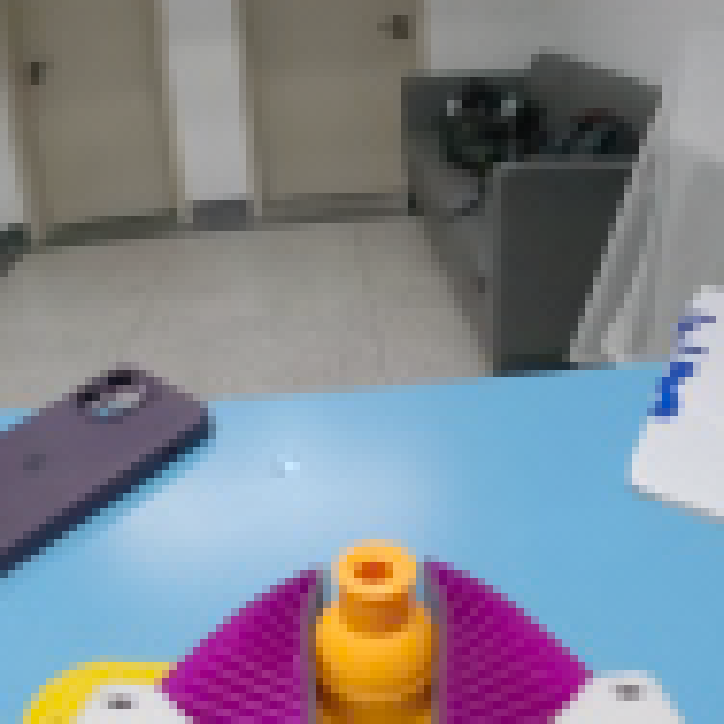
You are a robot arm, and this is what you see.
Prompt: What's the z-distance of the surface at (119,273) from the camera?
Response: Its depth is about 108.9 inches.

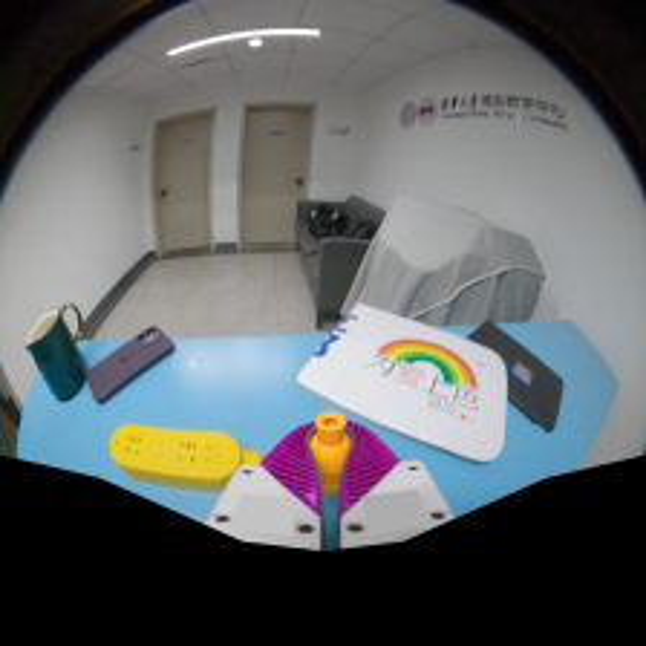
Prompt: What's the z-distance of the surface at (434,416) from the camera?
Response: Its depth is about 10.8 inches.

